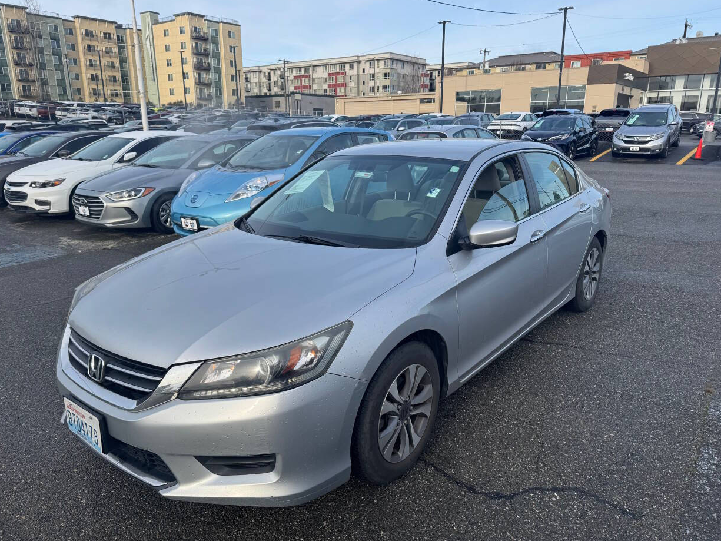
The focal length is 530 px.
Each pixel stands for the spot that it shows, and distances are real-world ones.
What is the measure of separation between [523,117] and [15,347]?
27.0 meters

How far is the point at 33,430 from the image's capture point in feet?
10.2

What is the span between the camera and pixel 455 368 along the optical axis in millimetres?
2925

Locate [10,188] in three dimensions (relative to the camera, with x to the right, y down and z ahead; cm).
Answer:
(-614, -143, 940)

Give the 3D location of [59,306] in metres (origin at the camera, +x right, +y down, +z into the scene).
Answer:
(-2.91, 0.35, 5.17)

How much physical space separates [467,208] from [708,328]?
111 inches

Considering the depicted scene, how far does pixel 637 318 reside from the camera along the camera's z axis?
4.71 m

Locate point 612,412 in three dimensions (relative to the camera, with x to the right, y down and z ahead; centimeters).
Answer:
(154, 87, 324)

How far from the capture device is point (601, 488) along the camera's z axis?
258 centimetres

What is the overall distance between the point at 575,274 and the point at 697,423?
1.56 metres

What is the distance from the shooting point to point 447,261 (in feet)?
9.33

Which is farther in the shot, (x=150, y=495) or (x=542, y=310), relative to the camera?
(x=542, y=310)

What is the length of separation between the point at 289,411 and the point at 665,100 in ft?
224

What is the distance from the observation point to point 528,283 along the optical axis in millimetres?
3524

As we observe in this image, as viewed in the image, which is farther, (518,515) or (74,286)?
(74,286)

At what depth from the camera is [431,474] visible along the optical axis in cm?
271

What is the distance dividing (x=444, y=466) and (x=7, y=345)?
3.61 meters

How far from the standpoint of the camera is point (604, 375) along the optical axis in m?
3.71

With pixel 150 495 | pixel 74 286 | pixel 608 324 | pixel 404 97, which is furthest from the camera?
pixel 404 97

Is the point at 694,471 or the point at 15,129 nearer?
the point at 694,471

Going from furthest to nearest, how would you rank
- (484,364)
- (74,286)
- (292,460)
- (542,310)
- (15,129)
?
(15,129) > (74,286) > (542,310) > (484,364) > (292,460)

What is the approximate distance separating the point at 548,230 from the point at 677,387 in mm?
1335

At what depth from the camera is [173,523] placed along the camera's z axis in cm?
239
